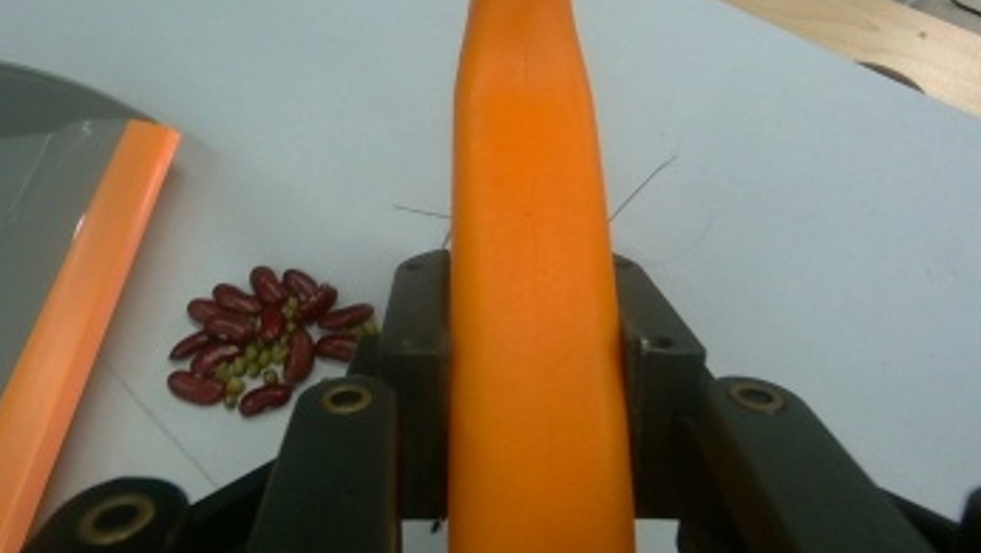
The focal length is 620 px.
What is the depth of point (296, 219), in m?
0.216
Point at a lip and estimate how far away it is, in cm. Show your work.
Position in the image: (58, 353)
Opposite edges: (17, 357), (84, 388)
Span in the image = sqrt((84 - 17)**2 + (388 - 357)**2) = 74 px
True span ~ 1.9 cm
Distance from the camera = focal length * true span / span in the image = 620 * 1.9 / 74 = 15.9 cm
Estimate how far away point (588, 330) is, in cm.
8.3
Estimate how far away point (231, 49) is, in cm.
26.4
